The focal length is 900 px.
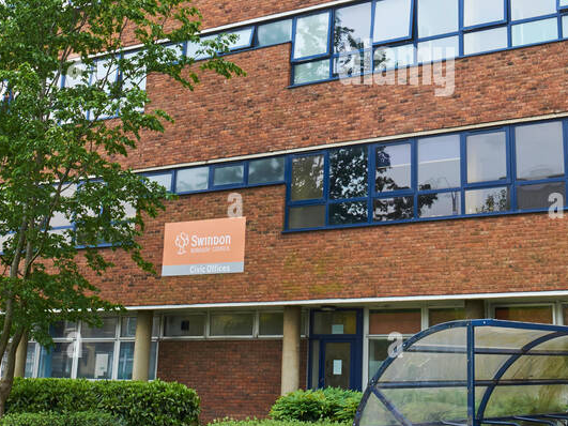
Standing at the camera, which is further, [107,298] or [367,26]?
[107,298]

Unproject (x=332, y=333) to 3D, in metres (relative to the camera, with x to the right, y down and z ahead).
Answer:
(1.07, 2.55, 19.59)

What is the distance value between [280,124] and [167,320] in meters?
5.63

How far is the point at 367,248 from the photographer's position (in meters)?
18.2

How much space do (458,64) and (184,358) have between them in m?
9.52

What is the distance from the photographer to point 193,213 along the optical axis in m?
21.6

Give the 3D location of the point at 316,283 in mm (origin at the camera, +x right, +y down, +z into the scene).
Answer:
(695, 1432, 18899)

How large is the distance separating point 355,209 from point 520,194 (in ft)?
12.2

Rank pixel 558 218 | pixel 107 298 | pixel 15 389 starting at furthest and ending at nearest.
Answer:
pixel 107 298, pixel 15 389, pixel 558 218

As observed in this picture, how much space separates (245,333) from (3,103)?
7.33 meters

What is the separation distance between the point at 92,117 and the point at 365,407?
11959 millimetres

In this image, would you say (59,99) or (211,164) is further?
(211,164)

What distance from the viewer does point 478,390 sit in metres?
13.2

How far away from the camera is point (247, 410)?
20495 mm

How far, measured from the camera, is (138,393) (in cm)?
1754

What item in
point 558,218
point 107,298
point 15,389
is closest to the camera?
point 558,218

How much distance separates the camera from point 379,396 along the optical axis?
11.4 meters

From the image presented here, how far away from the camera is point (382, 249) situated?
707 inches

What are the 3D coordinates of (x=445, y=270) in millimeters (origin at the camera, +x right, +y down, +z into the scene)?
(3073, 1086, 16975)

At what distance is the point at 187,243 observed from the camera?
21.4m

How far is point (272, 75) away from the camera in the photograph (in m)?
20.6

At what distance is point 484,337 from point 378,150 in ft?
23.2

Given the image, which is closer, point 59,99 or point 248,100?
point 59,99
